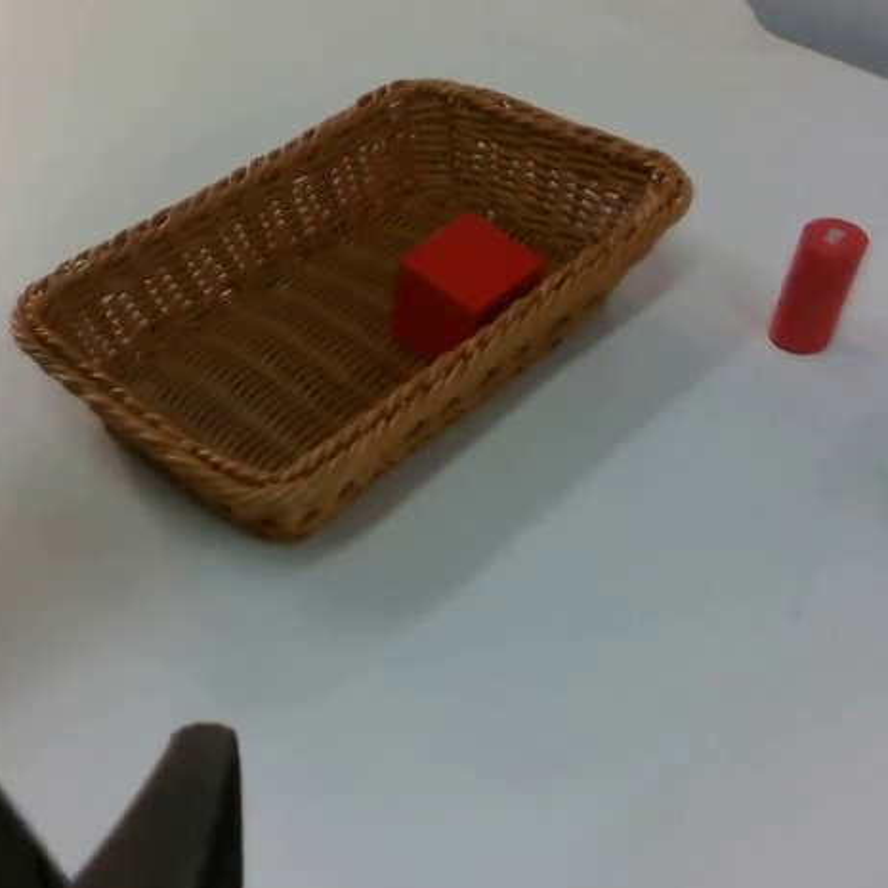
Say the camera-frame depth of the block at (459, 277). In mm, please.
about 515 millimeters
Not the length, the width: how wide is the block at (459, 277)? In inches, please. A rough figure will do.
about 3 inches
